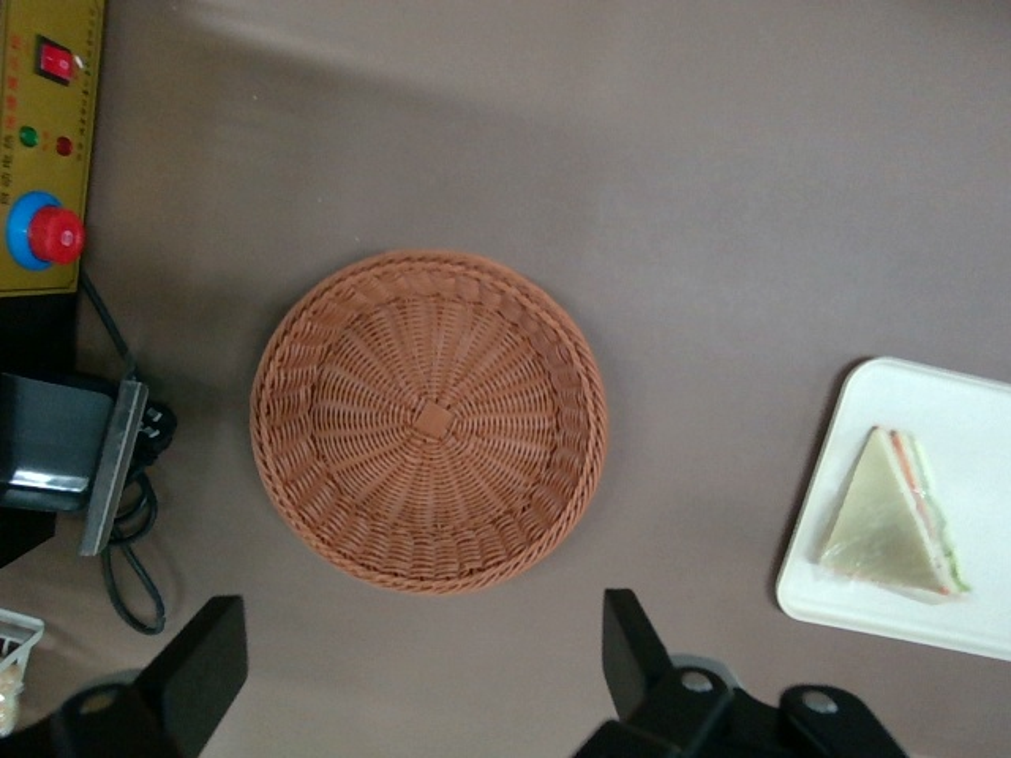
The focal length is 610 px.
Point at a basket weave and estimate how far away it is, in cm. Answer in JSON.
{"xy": [430, 414], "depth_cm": 54.2}
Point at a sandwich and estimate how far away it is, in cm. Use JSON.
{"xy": [890, 540], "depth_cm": 56.6}
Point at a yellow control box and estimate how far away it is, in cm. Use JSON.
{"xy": [51, 38], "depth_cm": 43.2}
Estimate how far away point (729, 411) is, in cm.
56.4
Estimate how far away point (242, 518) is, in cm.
57.5
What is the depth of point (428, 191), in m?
0.520
